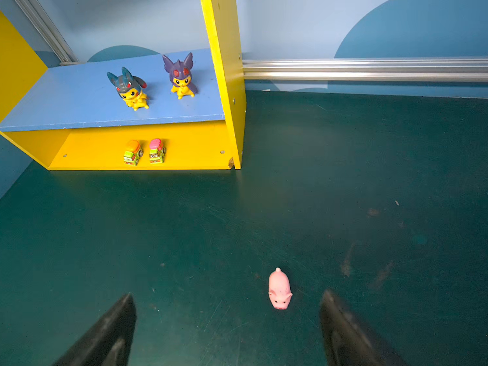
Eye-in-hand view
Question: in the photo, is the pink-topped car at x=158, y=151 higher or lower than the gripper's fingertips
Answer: Higher.

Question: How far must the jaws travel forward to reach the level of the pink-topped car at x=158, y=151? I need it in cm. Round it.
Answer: Roughly 41 cm.

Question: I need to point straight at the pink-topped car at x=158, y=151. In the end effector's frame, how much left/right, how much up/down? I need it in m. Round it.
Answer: Left 0.14 m, down 0.07 m.

